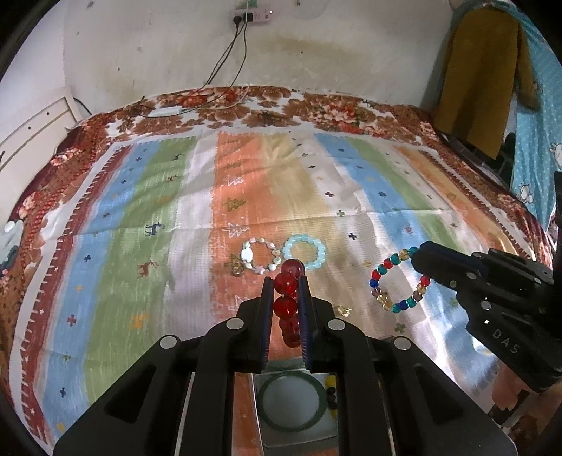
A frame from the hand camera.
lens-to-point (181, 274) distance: 26.8 centimeters.
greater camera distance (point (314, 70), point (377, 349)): Point (314, 70).
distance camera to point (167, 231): 31.6 centimeters.
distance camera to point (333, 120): 77.9 centimeters.
